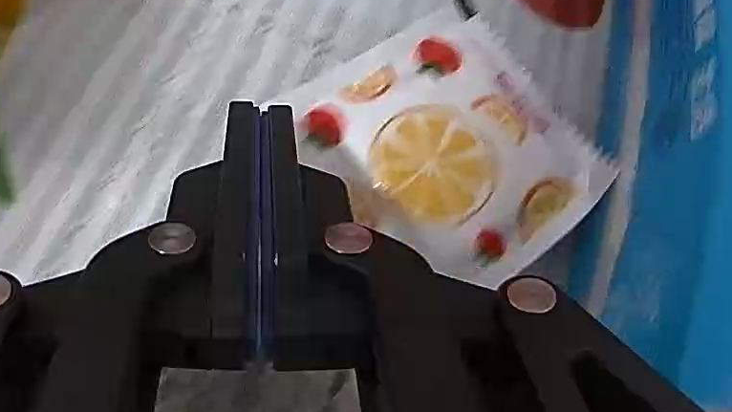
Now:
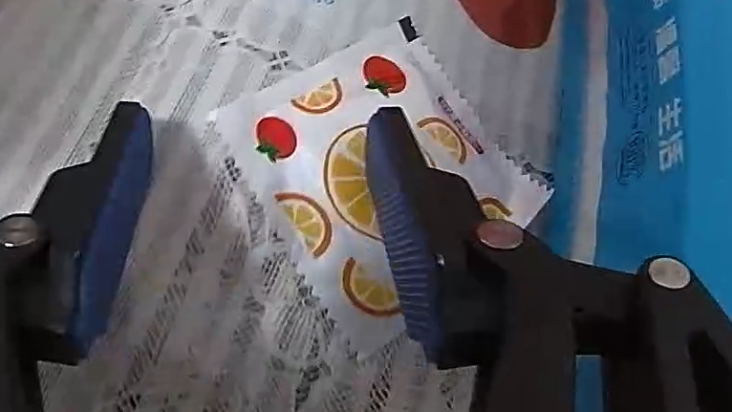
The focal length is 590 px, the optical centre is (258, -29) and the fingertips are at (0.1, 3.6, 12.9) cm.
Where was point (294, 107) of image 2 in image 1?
[344, 95]
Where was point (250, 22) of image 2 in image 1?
[295, 9]
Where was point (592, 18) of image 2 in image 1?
out of view
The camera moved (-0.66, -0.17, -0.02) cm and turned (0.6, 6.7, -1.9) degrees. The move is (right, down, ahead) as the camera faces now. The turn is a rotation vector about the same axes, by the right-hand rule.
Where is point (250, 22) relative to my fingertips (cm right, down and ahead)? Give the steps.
Match in image 1: (295, 9)
Lens distortion: small
Corrected for the turn = (295, 9) rotated by (-0.6, -6.7, 1.9) degrees = (225, 15)
Shift in x = 225 - 250 = -25 px
Pixels from centre = 225 - 258 = -33 px
Depth = (focal length * move right - pixels from centre * move ahead) / shift = (590 * (-0.66) - (-33) * (-0.02)) / (-25) = (-389.4 - 0.66) / (-25) = -390.06 / (-25) = 15.6 cm
Right of the camera = (x - centre x) * depth / focal length = (250 - 258) * 15.6 / 590 = -0.2 cm
Down from the camera = (y - centre y) * depth / focal length = (22 - (-29)) * 15.6 / 590 = 1.3 cm
From the fingertips = (right, down, depth) - fingertips = (-0.2, 1.3, 15.6) - (0.1, 3.6, 12.9) = (-0.3, -2.3, 2.7) cm
Between the fingers? no
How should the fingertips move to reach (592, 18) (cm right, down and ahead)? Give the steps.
Match in image 1: out of view, so can't triangulate
Depth ≈ 14.7 cm
Right of the camera ≈ 9.4 cm
Down from the camera ≈ 1.3 cm
From the fingertips = (right, down, depth) - fingertips = (9.4, 1.3, 14.7) - (0.1, 3.6, 12.9) = (9.3, -2.3, 1.8) cm
Between the fingers? no
